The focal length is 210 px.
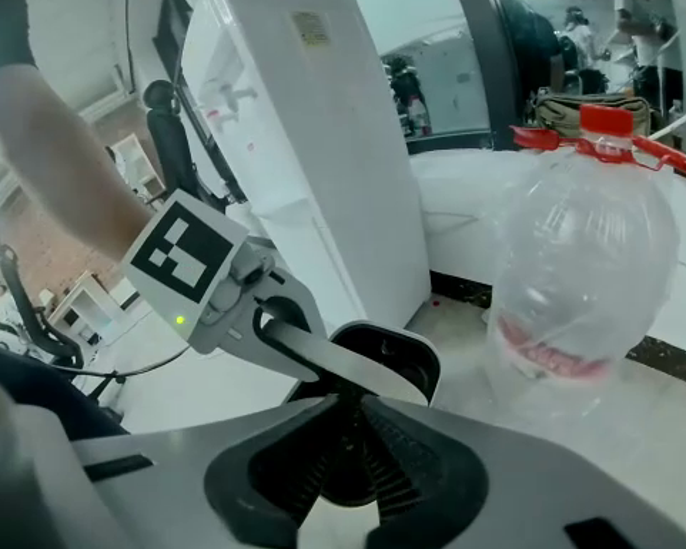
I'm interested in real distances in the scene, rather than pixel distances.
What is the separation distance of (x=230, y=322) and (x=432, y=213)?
520 millimetres

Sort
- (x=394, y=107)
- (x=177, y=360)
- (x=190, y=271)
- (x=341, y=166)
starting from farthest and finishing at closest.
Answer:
(x=177, y=360), (x=394, y=107), (x=341, y=166), (x=190, y=271)

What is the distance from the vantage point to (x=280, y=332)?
0.626 feet

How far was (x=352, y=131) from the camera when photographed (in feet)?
1.106

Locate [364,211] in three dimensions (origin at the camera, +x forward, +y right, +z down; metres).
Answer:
(0.399, 0.040, -0.119)

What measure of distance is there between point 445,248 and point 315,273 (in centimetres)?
35.6

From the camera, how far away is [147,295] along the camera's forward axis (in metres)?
0.107

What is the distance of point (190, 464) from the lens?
0.130 ft

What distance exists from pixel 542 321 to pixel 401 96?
102.6 cm

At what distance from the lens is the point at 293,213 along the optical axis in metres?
0.377

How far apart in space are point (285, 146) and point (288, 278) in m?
0.209

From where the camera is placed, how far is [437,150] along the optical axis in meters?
0.677

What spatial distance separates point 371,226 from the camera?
421mm

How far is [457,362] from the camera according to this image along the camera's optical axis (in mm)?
479

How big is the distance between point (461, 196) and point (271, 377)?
2.436 feet

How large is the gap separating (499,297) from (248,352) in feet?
1.096

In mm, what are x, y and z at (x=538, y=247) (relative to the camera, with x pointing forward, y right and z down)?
(192, 219, -34)

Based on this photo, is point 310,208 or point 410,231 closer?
point 310,208

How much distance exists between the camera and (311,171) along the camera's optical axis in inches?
12.22

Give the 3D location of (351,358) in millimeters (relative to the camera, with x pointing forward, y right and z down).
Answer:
(179, 7, 73)

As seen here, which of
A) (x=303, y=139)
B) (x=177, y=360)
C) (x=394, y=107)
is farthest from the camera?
(x=177, y=360)

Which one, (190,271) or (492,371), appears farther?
(492,371)

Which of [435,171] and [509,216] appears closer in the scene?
[509,216]
